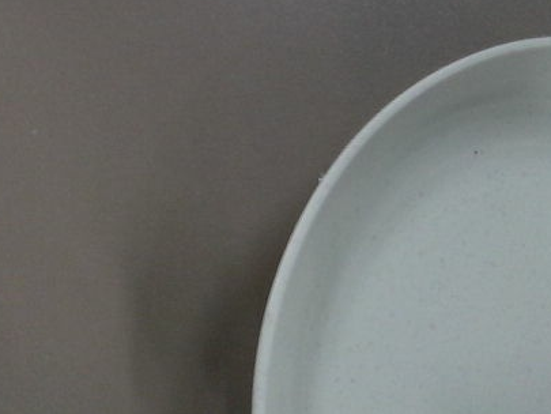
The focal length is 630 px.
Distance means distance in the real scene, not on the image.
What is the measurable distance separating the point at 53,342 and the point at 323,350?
72 mm

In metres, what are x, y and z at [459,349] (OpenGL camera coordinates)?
(0.054, -0.042, -0.190)

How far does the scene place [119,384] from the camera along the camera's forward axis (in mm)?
166

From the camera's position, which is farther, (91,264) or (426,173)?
(426,173)

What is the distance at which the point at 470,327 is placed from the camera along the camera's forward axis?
192mm

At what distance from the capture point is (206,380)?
0.173 m

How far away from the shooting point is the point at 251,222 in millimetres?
180

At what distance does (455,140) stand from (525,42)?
33mm

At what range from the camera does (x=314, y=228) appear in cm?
16.3

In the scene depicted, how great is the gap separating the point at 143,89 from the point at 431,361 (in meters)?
0.113

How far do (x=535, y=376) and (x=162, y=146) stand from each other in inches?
5.16

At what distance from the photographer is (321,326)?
0.576ft

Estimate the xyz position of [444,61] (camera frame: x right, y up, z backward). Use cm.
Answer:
(5.4, 4.6, -20.3)

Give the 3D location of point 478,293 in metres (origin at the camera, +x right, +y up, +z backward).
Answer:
(0.061, -0.026, -0.194)

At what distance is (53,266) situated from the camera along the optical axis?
0.163 m

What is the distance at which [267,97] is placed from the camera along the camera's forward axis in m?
0.184

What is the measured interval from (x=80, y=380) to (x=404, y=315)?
0.091m

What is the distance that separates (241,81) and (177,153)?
1.13 inches

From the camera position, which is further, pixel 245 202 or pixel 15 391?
pixel 245 202

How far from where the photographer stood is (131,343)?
16.8 cm
